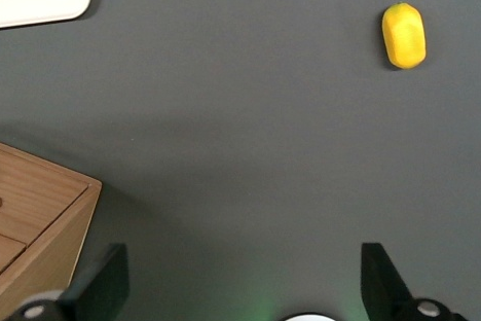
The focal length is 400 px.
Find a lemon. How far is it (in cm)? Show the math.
Position in the image: (403, 35)
Edge pixels: (398, 4), (409, 68)
Span in the image = sqrt((409 - 398)^2 + (68 - 4)^2) = 65 px
Physical span: about 7.9 cm
Depth = focal length * physical span / span in the image = 400 * 7.9 / 65 = 48.6 cm
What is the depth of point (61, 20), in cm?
52.3
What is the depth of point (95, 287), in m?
0.114
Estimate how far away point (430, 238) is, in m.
0.615
